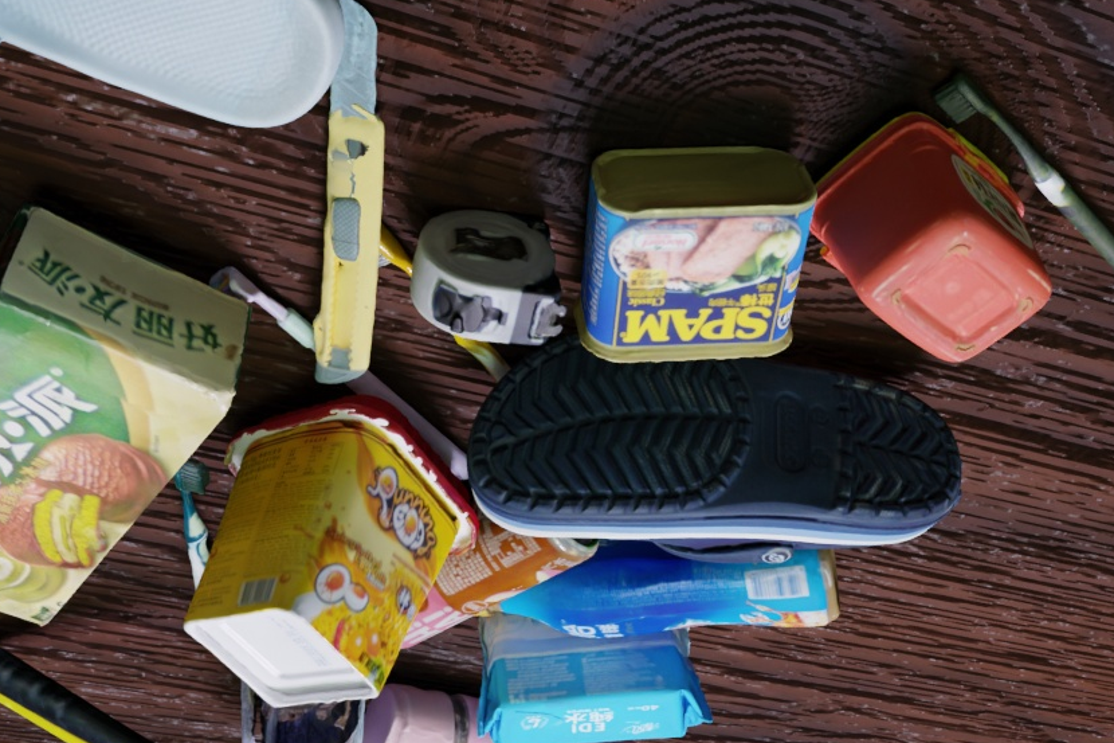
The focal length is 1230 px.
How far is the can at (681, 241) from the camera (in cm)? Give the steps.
Edge pixels: (583, 255), (803, 253)
True size: about 10.1 cm
Size in pixels = sqrt((803 - 583)^2 + (255 - 253)^2) = 220 px
Depth = focal length * true size / size in pixels = 1230 * 10.1 / 220 = 56.5 cm
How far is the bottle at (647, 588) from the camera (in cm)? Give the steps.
Edge pixels: (500, 602), (838, 602)
True size: about 19.6 cm
Size in pixels = 838 - 500 = 338 px
Depth = focal length * true size / size in pixels = 1230 * 19.6 / 338 = 71.3 cm
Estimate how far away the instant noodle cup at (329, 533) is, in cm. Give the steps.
Edge pixels: (331, 401), (329, 702)
True size: about 15.2 cm
Size in pixels = sqrt((331 - 329)^2 + (702 - 401)^2) = 301 px
Depth = focal length * true size / size in pixels = 1230 * 15.2 / 301 = 62.1 cm
